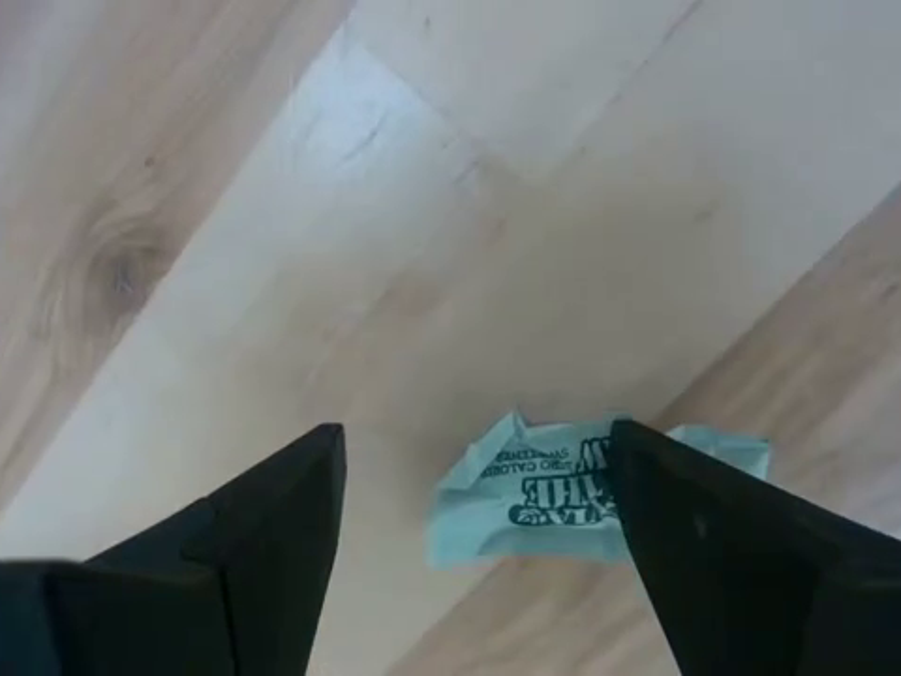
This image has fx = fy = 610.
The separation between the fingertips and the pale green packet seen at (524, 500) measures 0.6 inches.
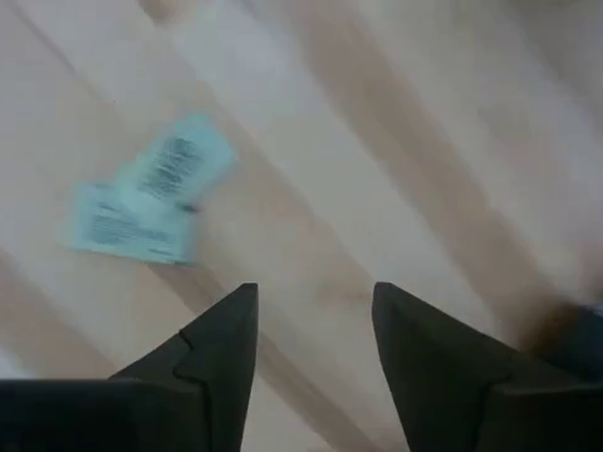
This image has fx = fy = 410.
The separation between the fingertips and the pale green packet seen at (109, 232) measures 6.0 inches.
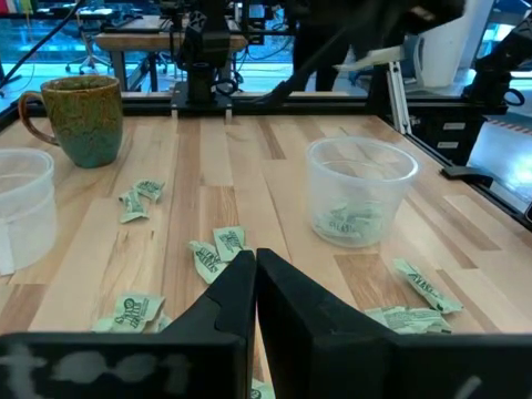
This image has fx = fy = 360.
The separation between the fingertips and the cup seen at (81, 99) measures 17.4 inches.
